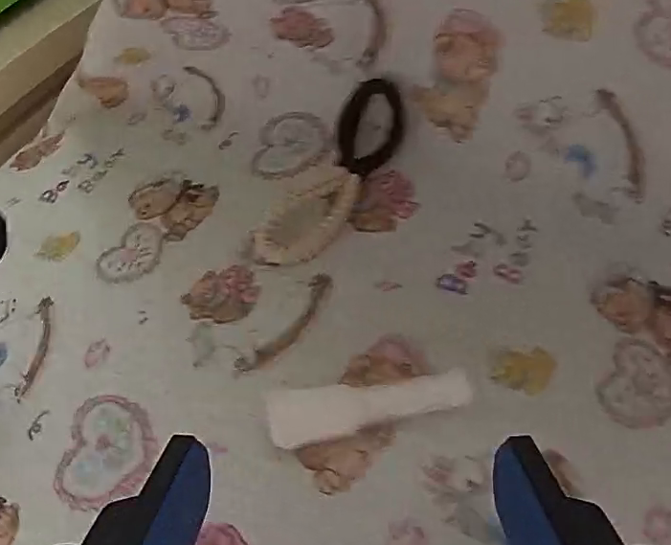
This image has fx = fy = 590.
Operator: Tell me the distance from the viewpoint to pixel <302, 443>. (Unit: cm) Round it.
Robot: ~15 cm
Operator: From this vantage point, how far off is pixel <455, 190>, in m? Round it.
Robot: ~0.20 m
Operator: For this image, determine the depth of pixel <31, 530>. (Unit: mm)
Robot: ~137 mm
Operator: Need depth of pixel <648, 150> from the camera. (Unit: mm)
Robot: ~166 mm
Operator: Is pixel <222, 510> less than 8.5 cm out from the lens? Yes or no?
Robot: no
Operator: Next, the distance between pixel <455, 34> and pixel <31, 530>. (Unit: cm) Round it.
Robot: ~20 cm
